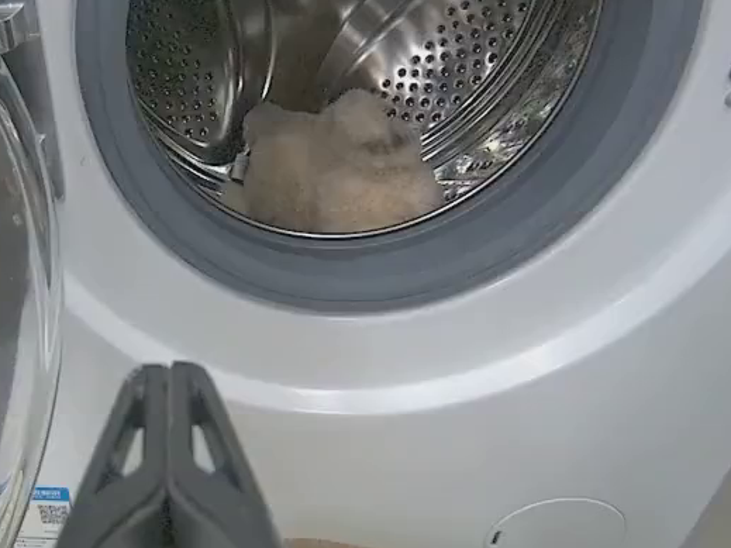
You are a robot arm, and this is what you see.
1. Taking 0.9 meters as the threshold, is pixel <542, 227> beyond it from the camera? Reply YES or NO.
NO
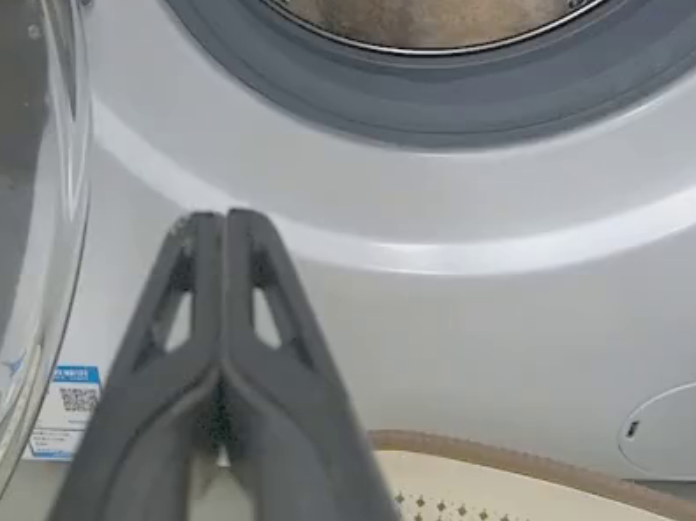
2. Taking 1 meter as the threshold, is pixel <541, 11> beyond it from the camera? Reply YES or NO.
NO
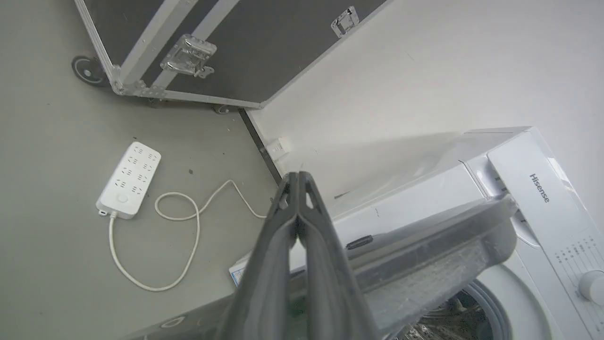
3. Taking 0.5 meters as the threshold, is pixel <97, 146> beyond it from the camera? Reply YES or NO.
YES
